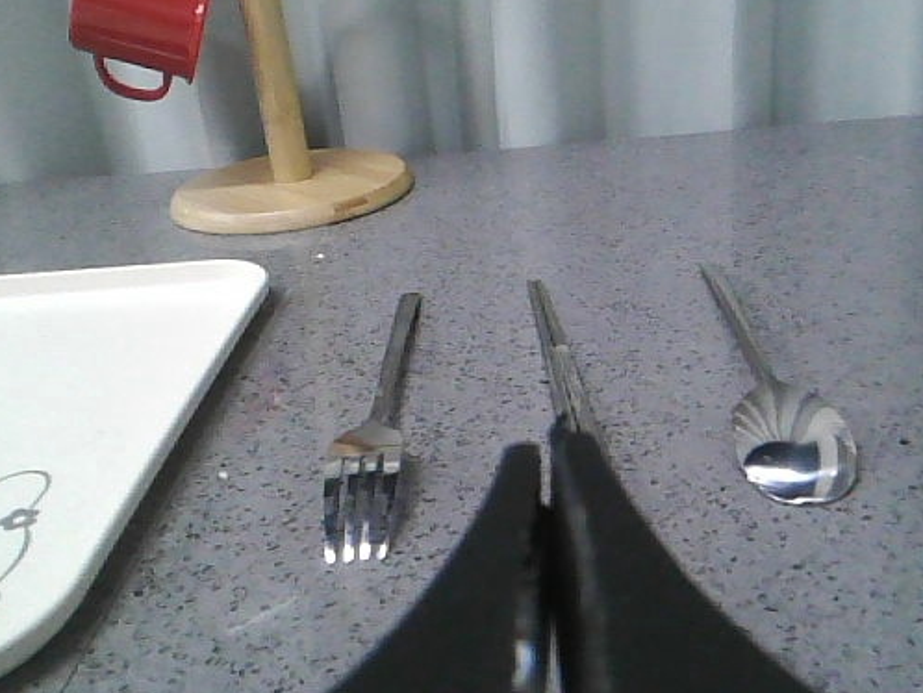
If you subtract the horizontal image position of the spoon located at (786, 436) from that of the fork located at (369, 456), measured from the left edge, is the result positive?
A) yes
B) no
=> B)
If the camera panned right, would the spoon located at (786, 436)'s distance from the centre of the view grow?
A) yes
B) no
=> B)
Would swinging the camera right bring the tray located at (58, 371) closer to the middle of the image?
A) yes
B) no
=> B)
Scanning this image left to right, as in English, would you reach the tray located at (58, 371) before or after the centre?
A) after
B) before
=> B)
